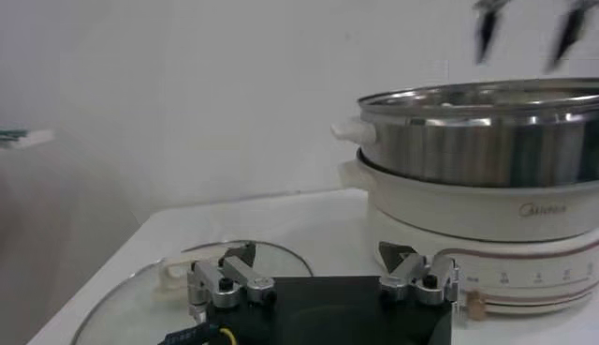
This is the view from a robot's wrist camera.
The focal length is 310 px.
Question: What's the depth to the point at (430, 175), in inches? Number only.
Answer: 11.8

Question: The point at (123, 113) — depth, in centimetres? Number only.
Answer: 64.1

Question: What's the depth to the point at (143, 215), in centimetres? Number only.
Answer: 71.2

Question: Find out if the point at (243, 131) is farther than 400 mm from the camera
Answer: Yes

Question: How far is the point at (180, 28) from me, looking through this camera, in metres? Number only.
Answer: 0.598

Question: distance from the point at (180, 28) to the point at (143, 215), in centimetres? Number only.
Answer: 41.6

